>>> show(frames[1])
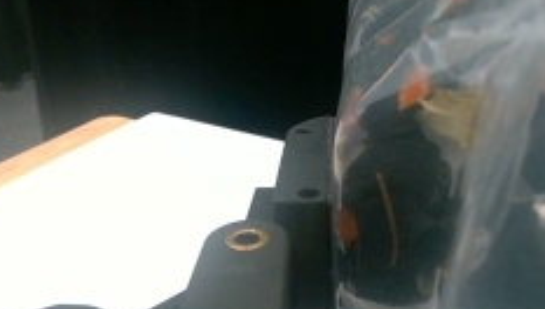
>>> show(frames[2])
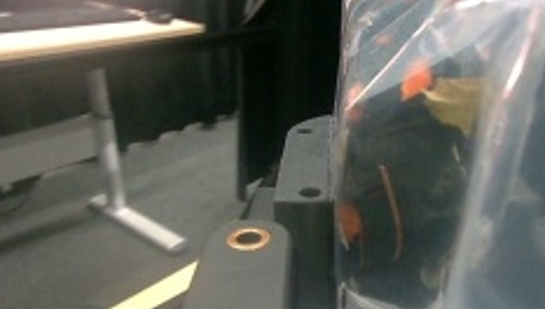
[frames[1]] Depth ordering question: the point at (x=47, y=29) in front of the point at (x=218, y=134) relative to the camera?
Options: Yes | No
No
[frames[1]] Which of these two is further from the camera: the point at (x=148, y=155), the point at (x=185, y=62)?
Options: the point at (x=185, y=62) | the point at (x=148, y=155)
the point at (x=185, y=62)
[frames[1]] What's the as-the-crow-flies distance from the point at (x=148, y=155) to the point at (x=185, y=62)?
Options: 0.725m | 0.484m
0.725m
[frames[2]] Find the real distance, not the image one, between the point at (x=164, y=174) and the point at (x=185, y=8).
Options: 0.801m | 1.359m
0.801m
